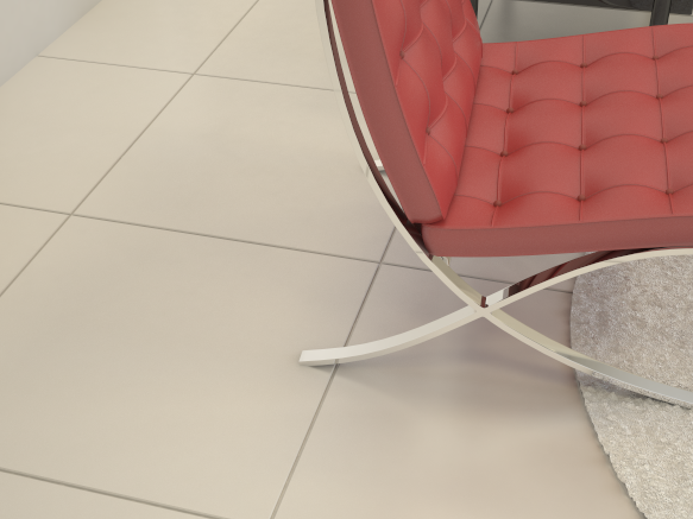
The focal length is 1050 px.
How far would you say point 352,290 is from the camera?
2065mm

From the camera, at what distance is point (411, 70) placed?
1.62m

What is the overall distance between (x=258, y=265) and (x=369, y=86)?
27.1 inches

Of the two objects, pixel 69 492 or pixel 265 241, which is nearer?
pixel 69 492

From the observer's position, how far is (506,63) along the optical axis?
214 cm

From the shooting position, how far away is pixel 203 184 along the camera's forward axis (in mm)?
2384

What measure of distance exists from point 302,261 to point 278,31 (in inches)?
44.4

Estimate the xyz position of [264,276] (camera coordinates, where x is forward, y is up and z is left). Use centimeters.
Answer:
(211, -3, 16)

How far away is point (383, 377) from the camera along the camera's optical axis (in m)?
1.87

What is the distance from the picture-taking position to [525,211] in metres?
1.67

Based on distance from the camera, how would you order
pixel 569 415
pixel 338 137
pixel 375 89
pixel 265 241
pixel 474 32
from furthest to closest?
pixel 338 137, pixel 265 241, pixel 474 32, pixel 569 415, pixel 375 89

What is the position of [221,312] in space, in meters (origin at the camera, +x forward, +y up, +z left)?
(2.01, -0.10, 0.24)

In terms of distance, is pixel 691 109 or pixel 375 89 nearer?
pixel 375 89

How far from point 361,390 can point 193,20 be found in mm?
1657

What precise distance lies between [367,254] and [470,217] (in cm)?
51

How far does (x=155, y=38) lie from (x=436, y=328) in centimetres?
161

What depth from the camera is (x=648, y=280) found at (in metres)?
2.07

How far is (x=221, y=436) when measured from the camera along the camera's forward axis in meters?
1.76

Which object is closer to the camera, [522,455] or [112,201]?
[522,455]

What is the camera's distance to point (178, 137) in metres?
2.56

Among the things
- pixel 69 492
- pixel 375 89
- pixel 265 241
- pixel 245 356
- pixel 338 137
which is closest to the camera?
pixel 375 89

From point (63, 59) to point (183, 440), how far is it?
154 cm

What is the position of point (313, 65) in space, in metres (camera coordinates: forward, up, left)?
(2.86, 0.53, 0.09)
